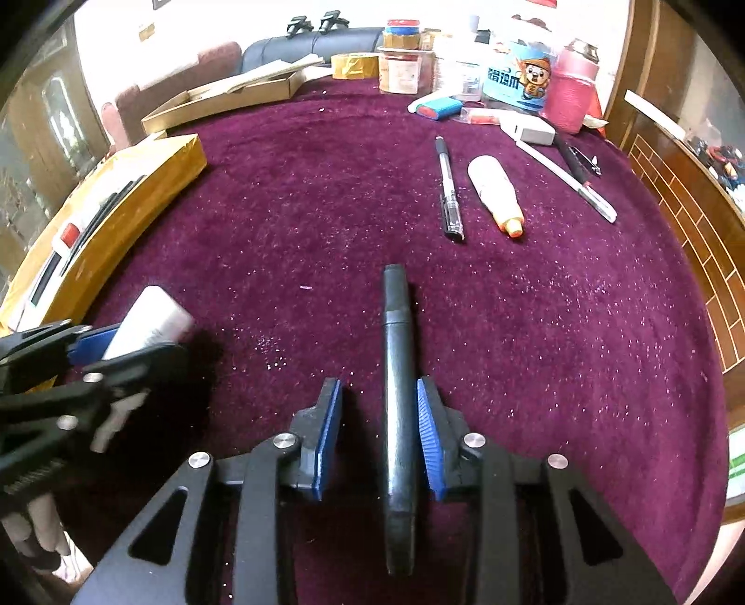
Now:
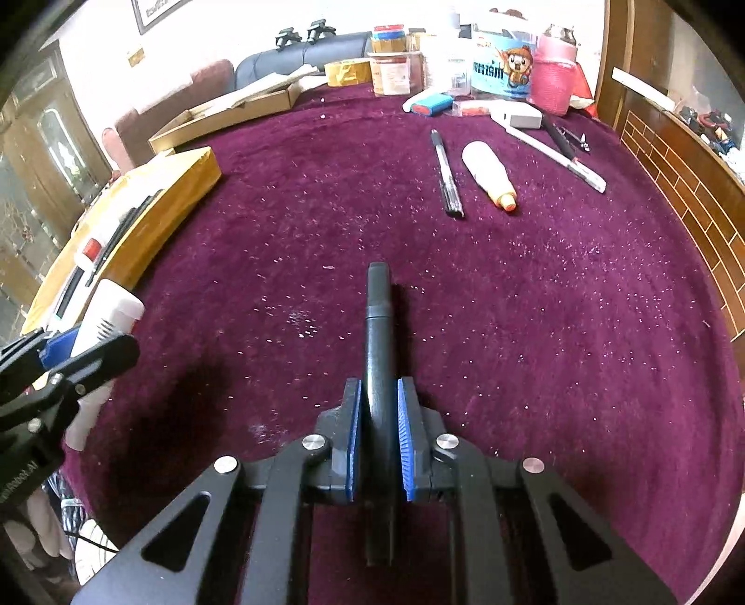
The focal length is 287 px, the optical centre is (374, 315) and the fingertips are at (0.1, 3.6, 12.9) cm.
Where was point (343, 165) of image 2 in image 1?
[337, 166]
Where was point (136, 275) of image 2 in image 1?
[108, 271]
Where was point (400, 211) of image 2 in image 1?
[393, 226]
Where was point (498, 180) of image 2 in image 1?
[506, 202]
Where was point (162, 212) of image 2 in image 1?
[141, 201]
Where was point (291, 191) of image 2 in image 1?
[276, 192]
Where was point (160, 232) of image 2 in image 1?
[136, 223]
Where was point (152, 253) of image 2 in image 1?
[126, 247]
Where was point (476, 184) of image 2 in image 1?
[480, 202]
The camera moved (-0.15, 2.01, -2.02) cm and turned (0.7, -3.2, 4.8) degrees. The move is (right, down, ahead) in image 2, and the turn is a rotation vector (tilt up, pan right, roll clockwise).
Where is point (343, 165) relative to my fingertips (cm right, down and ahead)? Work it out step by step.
Same point in image 1: (337, 166)
Lens distortion: too large to triangulate
Depth by eye ≈ 25.5 cm
Right of the camera ≈ -3.0 cm
Down from the camera ≈ -14.8 cm
From the fingertips = (right, down, depth) - fingertips = (-3.0, -14.8, 25.5) - (0.1, 3.6, 12.9) = (-3.1, -18.4, 12.6) cm
If I closed now, would that point be between the fingertips? no
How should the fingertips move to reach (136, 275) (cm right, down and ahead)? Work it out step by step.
Same point in image 1: (108, 271)
Lens distortion: too large to triangulate
Depth by eye ≈ 19.9 cm
Right of the camera ≈ -22.4 cm
Down from the camera ≈ -3.8 cm
From the fingertips = (right, down, depth) - fingertips = (-22.4, -3.8, 19.9) - (0.1, 3.6, 12.9) = (-22.5, -7.4, 7.0) cm
If I closed now, would that point be between the fingertips? no
